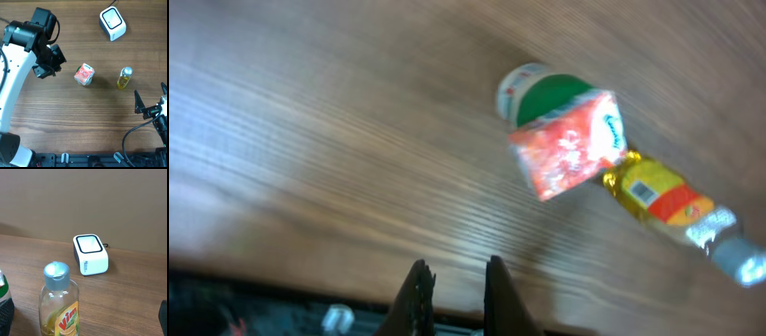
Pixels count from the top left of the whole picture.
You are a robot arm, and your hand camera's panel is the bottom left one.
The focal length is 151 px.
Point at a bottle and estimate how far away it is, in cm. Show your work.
Pixel: (59, 306)
Endpoints: (39, 298), (78, 298)
Span in pixels = 78 - 39 = 39 px
Real span ~ 5.1 cm
Depth = focal length * real span / span in pixels = 151 * 5.1 / 39 = 19.7 cm
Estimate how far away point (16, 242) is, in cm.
69.0
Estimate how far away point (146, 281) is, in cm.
43.1
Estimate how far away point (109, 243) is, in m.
0.635
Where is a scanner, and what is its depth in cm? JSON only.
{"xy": [90, 255], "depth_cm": 44.2}
